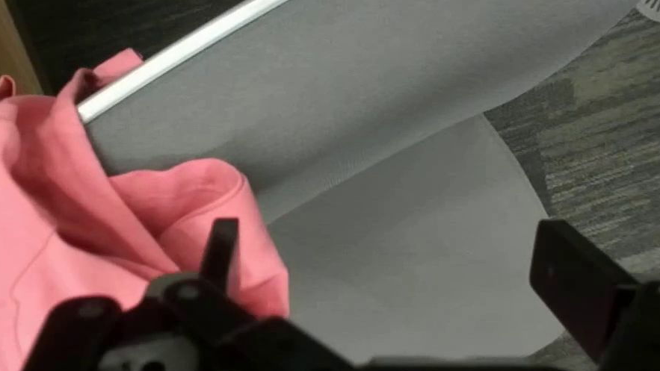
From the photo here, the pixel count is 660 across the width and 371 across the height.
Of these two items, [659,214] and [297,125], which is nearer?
[297,125]

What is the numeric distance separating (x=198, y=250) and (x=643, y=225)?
1.394 m

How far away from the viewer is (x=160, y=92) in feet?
0.708

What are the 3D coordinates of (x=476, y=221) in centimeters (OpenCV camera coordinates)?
(23.8, 5.8, 92.6)

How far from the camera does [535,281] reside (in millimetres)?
166

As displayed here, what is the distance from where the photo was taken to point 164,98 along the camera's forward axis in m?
0.216

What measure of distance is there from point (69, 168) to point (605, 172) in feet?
4.402

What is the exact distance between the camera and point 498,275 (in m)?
0.949

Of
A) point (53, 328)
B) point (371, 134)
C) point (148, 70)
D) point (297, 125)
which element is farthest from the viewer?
point (371, 134)

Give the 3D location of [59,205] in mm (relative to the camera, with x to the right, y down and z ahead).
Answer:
(-106, 8, 207)

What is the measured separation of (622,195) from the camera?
134.9 cm

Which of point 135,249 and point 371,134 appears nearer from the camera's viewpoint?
point 135,249

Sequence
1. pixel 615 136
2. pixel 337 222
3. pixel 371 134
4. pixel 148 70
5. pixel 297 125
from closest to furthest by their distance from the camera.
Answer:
1. pixel 148 70
2. pixel 297 125
3. pixel 371 134
4. pixel 337 222
5. pixel 615 136

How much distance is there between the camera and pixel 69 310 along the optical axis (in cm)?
10.3

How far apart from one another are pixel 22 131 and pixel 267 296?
0.394 feet

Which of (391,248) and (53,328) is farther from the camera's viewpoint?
(391,248)

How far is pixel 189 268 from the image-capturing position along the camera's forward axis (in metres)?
0.234

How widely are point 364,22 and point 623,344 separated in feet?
0.524

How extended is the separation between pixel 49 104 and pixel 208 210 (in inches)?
3.33

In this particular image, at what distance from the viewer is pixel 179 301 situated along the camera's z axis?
11.0cm

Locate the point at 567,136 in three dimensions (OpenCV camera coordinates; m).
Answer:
(0.538, -0.112, 1.296)

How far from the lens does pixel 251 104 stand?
0.734 feet

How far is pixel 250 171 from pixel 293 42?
59 millimetres
